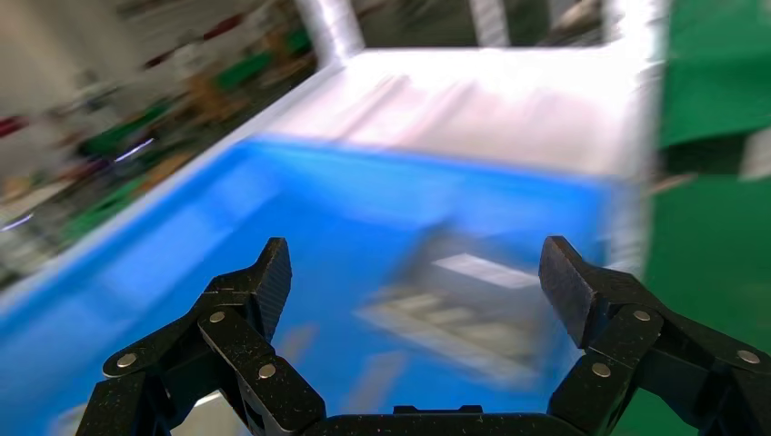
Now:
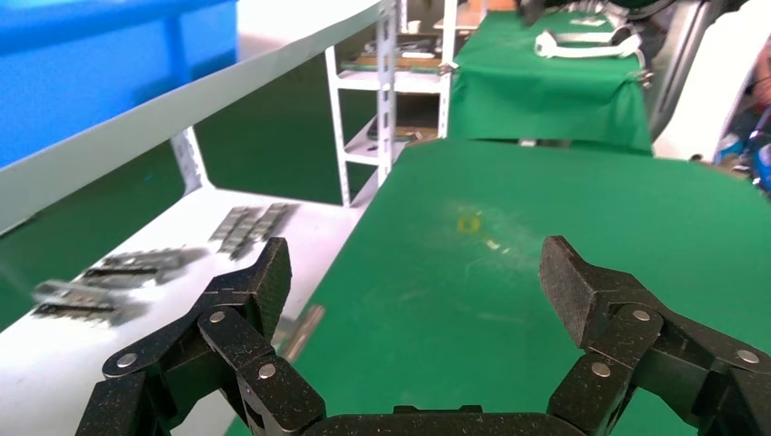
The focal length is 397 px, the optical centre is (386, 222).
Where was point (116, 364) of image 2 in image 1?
on the gripper
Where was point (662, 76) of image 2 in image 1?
out of view
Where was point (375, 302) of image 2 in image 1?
out of view
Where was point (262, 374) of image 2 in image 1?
on the gripper
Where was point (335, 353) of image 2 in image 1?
out of view
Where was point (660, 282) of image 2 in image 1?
out of view
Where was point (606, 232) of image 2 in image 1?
out of view
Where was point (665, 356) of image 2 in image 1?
on the gripper
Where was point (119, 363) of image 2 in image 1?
on the gripper
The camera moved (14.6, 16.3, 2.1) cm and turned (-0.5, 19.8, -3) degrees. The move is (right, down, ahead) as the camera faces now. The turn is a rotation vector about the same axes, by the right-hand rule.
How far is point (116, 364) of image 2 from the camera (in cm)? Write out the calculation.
Same point in image 1: it moves with the camera, so can't triangulate
Estimated depth ≈ 9.1 cm
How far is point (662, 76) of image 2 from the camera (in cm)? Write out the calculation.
Same point in image 1: out of view, so can't triangulate
Estimated depth ≈ 121.6 cm
